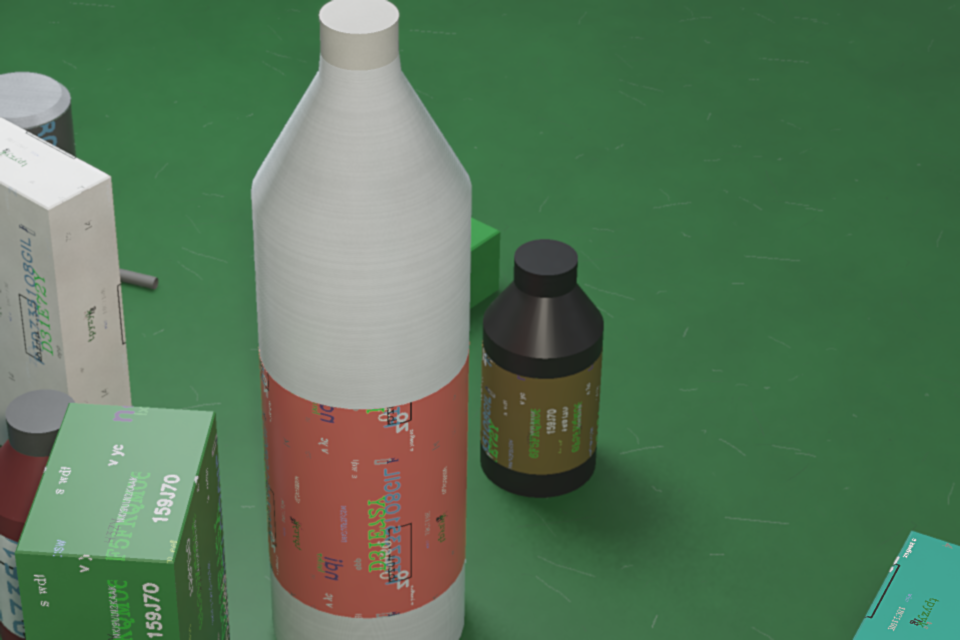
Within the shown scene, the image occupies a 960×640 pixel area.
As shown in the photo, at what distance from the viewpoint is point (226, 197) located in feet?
4.425

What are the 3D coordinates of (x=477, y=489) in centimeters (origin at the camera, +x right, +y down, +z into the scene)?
(-0.1, 8.3, 114.0)

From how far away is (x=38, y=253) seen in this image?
1.055 meters

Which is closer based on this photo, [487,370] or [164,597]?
[164,597]

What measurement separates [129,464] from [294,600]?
0.472 feet

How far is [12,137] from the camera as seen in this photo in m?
1.080

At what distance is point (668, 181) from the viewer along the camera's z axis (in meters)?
1.371

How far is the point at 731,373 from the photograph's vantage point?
4.003 feet

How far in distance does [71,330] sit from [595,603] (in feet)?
0.897

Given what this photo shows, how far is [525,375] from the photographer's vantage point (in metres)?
1.094

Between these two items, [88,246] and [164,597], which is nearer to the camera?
[164,597]

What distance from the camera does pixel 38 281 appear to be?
106.6 cm

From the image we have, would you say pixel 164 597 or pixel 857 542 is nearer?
pixel 164 597

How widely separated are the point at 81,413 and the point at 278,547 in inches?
4.95

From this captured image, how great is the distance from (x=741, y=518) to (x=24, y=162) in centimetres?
38.0

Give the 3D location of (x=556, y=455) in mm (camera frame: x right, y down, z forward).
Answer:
(37, 65, 1121)

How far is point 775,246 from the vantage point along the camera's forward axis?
131.7cm
